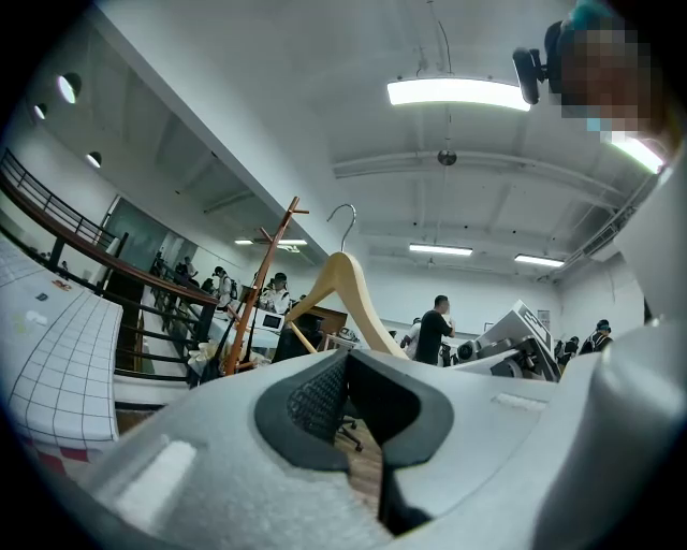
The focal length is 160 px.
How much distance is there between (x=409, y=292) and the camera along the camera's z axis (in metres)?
3.994

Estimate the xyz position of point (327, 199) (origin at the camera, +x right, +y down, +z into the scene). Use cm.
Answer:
(-29.4, -118.6, 250.1)

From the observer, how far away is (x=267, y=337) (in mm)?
1637

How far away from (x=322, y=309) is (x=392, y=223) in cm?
299.5

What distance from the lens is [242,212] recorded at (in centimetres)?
428.4

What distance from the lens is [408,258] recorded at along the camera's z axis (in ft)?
12.920

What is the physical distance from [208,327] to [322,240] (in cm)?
185.5

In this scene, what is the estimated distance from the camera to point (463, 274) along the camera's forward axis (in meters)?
3.640

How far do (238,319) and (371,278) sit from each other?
4031 millimetres

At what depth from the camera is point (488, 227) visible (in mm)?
2537

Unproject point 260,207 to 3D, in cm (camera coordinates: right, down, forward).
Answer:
(-233.3, -175.1, 395.6)

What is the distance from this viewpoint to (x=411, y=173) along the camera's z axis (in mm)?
2156

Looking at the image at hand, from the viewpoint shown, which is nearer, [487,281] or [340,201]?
[340,201]

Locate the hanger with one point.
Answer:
(346, 281)

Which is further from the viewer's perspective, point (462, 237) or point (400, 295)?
point (400, 295)

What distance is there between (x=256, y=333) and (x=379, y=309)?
3.148 m

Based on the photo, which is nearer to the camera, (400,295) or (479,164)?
(479,164)

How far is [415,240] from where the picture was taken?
11.232 feet
